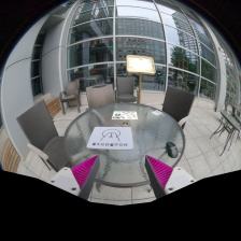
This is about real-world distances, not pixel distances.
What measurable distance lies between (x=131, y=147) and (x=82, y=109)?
2920 millimetres

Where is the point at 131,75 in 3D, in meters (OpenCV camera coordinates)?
(0.368, -1.474, 2.875)

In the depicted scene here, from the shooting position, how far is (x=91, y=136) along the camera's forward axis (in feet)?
1.950

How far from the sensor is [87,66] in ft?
8.965

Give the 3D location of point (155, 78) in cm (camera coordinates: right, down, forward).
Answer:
(122.0, -144.4, 292.7)

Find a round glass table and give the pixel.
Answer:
[162,134]

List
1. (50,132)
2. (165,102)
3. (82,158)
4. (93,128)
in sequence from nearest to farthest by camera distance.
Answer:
(82,158)
(93,128)
(50,132)
(165,102)

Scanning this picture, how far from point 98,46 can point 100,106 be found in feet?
8.993

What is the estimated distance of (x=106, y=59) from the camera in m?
2.626

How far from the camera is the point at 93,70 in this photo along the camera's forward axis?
284.6 centimetres

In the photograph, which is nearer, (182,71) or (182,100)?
(182,100)

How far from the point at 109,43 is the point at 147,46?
4.197ft

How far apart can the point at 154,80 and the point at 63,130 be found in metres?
3.180

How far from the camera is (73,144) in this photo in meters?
0.524

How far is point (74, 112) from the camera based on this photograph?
2.814 meters

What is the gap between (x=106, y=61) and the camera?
265.1cm

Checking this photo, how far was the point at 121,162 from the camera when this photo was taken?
422 mm

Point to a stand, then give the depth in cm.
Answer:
(140, 65), 121.1 cm

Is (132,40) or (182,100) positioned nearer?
(182,100)
